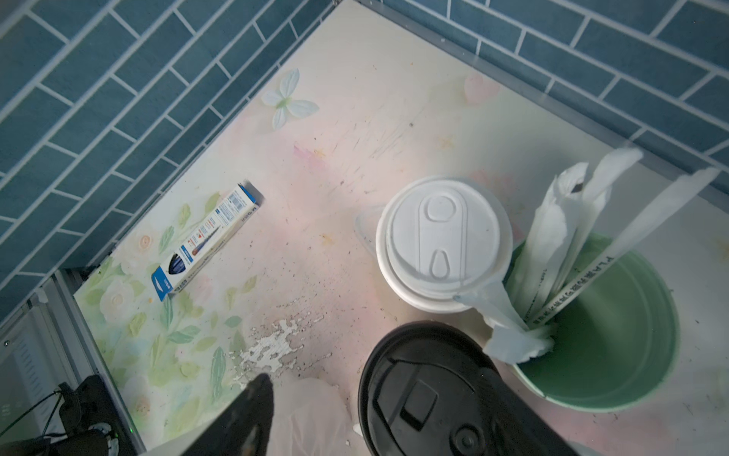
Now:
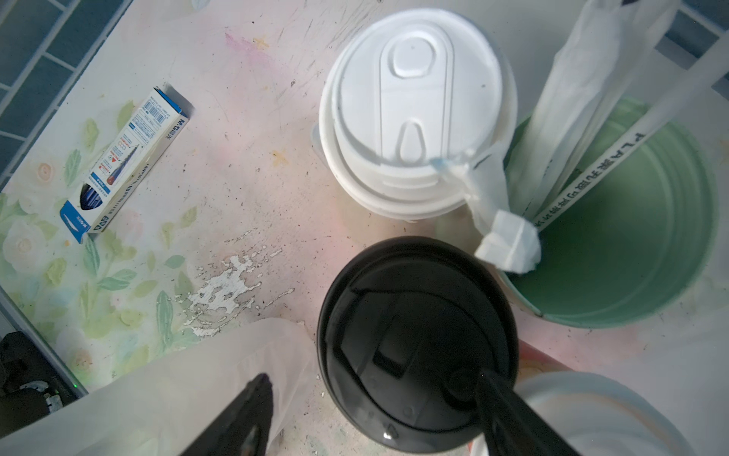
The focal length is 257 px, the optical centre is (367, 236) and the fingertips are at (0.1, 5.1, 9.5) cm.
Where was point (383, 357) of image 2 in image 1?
[407, 413]
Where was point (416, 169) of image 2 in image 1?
[443, 284]
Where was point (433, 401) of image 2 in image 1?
[443, 452]
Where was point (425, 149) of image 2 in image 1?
[449, 269]
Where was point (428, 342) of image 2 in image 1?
[441, 404]
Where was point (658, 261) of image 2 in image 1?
[645, 356]
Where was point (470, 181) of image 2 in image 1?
[479, 301]
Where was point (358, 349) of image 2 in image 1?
[390, 405]
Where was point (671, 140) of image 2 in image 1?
[636, 262]
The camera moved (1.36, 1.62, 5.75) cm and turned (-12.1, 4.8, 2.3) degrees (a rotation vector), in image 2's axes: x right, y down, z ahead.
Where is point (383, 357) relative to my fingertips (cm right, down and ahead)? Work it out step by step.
Same point in image 1: (407, 413)
Lens distortion: small
With the camera's turn undone = (407, 413) rotated by (12.1, -4.8, -2.3) degrees = (387, 340)
Disparity in y = 340 - 357 = -17 px
Pixels from centre = 340 - 236 = 104 px
Depth = (focal length × move down - pixels from centre × move ahead) / disparity = (257 × 1.62 - 104 × 5.75) / (-17) = (416.34 - 598) / (-17) = -181.66 / (-17) = 10.7 cm
Right of the camera ≈ 0.7 cm
Down from the camera ≈ 4.7 cm
Offset = (right, down, depth) - fingertips = (0.7, 4.7, 10.7) - (0.1, 5.1, 9.5) = (0.6, -0.4, 1.2) cm
Between the fingers? maybe
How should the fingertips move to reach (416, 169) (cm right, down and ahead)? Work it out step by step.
Same point in image 1: (443, 284)
Lens distortion: small, but non-square pixels can throw off triangulation
Depth ≈ 10.2 cm
Right of the camera ≈ 2.0 cm
Down from the camera ≈ -2.5 cm
Offset = (right, down, depth) - fingertips = (2.0, -2.5, 10.2) - (0.1, 5.1, 9.5) = (1.9, -7.6, 0.7) cm
Between the fingers? no
